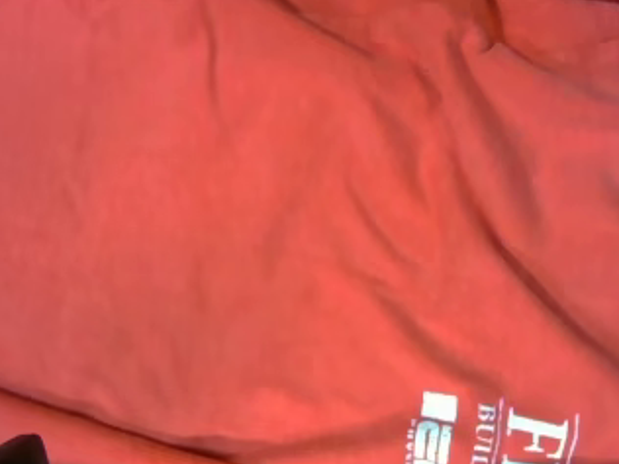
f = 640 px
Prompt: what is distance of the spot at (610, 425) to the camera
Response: Approximately 242 millimetres.

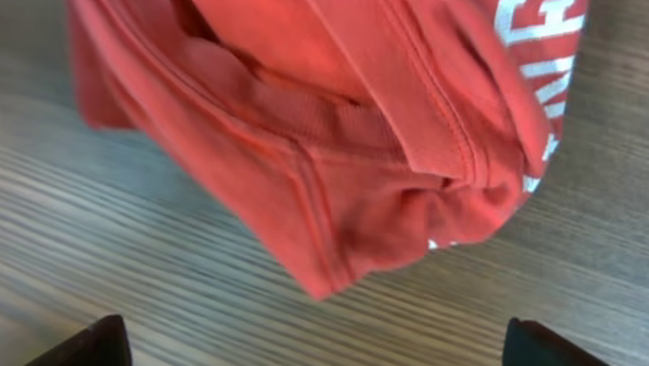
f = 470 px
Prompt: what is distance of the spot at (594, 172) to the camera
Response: Approximately 204 millimetres.

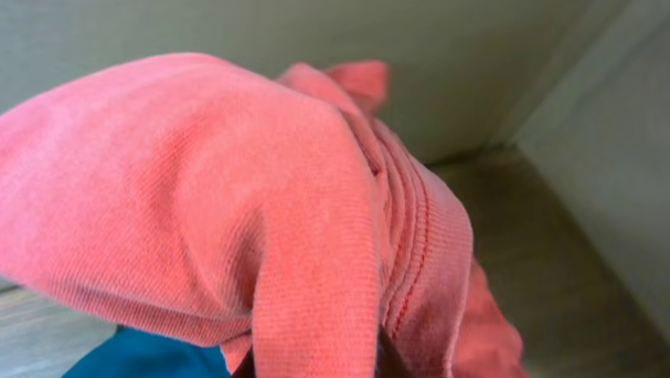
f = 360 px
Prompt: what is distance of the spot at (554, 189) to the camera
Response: Approximately 435 millimetres.

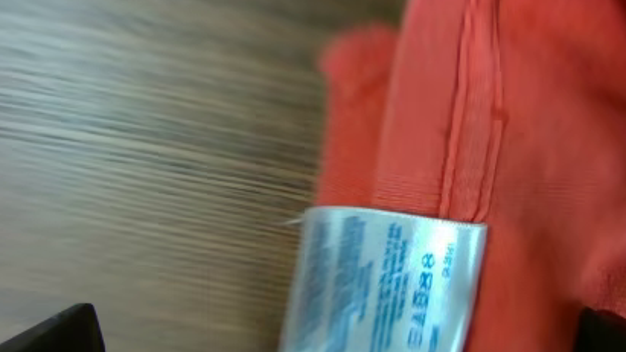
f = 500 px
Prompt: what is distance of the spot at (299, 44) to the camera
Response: Approximately 138 millimetres.

